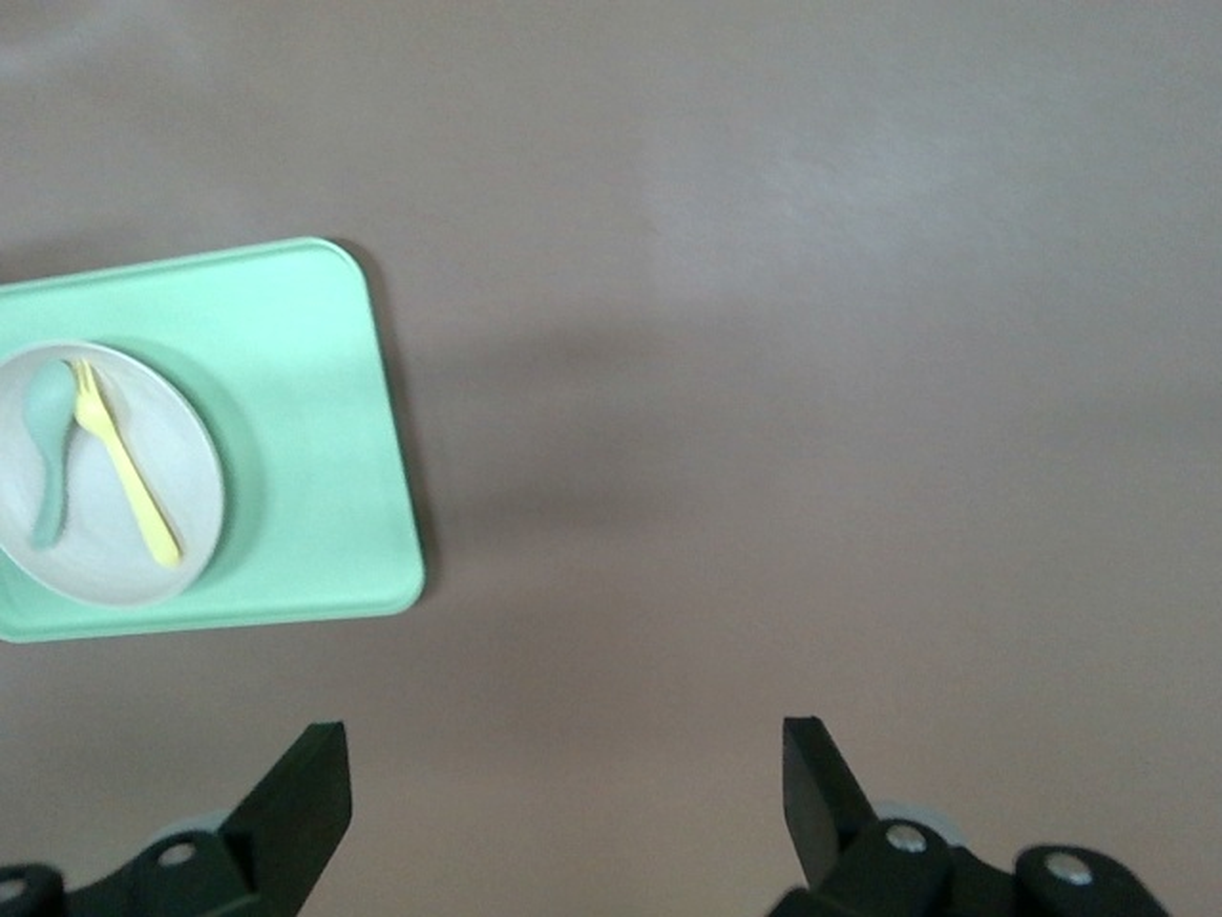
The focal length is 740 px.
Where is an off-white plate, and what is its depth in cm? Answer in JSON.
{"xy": [100, 564], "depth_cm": 55.4}
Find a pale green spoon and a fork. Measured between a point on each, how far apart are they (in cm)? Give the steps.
Pale green spoon: at (52, 386), depth ≈ 50.2 cm
Fork: at (96, 419), depth ≈ 51.3 cm
Offset in the image plane ≈ 3.1 cm
Depth offset = 51.3 − 50.2 = 1.1 cm
Distance = √(offset in the image plane² + depth offset²) = √(3.1² + 1.1²) = 3.3 cm
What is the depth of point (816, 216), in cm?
44.7
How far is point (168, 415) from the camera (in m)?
0.525
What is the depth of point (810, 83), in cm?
42.9
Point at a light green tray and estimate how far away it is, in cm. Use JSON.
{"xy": [260, 333], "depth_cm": 50.3}
